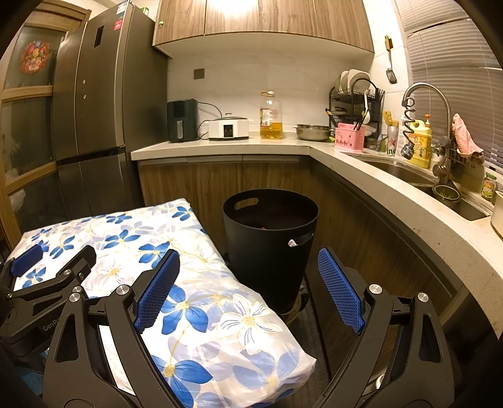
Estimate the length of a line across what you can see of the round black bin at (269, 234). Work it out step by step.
True span ≈ 18.9 cm
Opposite edges: (226, 239), (308, 257)
Span in the image = √((308 − 226)² + (257 − 239)²) = 84 px
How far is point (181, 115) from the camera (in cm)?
115.4
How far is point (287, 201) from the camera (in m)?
0.532
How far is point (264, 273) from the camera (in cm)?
38.7
